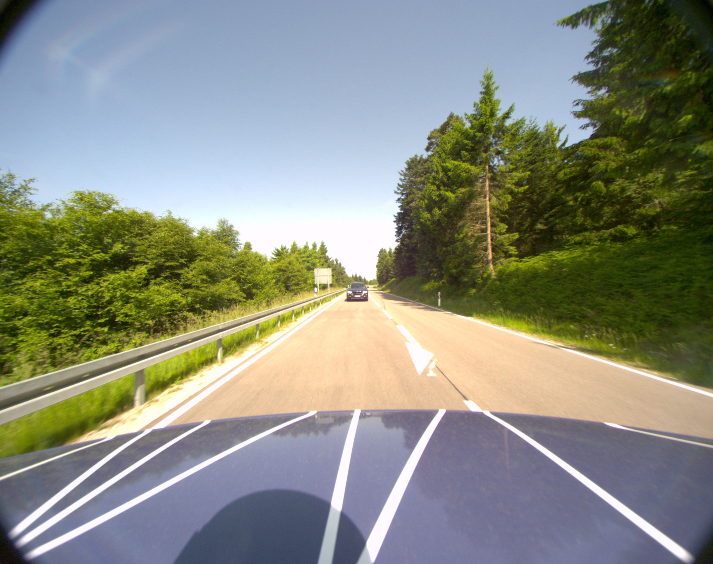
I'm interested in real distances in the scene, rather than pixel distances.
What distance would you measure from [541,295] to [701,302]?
4.88m

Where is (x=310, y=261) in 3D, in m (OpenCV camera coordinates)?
(-8.14, -4.00, 42.82)

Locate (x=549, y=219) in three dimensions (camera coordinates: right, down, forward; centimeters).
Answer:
(1743, -595, 2282)

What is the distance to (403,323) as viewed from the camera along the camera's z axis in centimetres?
1088

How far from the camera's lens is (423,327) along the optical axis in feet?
32.0

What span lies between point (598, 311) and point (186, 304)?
56.7 ft

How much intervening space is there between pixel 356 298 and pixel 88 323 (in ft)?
52.3

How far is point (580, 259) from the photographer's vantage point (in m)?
12.1

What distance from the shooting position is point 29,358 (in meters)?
7.34

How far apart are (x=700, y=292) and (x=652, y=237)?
9.14m

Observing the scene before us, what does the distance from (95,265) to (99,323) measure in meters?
2.75

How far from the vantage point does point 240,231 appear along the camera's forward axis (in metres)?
23.4

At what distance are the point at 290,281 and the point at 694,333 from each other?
110 ft

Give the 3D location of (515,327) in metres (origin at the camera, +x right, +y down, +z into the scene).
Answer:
(6.02, 1.64, 9.58)

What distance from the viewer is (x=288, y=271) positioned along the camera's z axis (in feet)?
112

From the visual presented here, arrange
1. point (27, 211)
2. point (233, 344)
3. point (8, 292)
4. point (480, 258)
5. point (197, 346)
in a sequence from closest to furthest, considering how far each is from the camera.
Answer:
point (197, 346) < point (233, 344) < point (8, 292) < point (27, 211) < point (480, 258)

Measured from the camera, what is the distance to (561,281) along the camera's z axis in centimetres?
1148

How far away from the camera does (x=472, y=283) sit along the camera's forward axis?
17450 mm

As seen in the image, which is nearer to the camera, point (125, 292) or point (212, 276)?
point (125, 292)

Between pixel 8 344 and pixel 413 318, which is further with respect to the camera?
pixel 413 318

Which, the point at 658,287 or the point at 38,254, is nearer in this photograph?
the point at 658,287

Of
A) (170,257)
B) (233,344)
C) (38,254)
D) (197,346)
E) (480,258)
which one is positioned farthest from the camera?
(480,258)

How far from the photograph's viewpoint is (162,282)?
12442 mm
